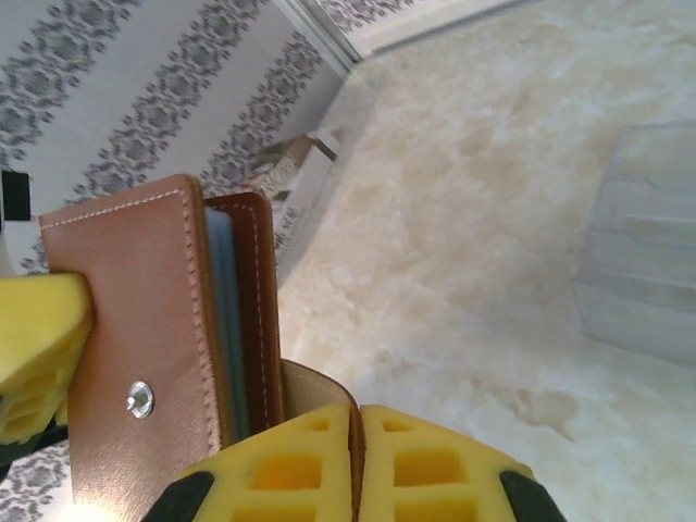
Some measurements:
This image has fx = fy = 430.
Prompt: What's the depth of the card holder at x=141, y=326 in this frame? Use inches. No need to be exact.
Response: It's about 4 in away.

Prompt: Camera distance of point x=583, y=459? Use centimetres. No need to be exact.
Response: The depth is 25 cm.

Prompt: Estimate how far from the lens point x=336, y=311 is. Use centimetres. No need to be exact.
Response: About 46 cm.

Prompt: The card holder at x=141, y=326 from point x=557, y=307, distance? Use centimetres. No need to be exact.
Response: Just about 28 cm.

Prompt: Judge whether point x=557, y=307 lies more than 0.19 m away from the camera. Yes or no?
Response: Yes

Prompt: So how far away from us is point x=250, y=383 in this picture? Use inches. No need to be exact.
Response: 4 in.

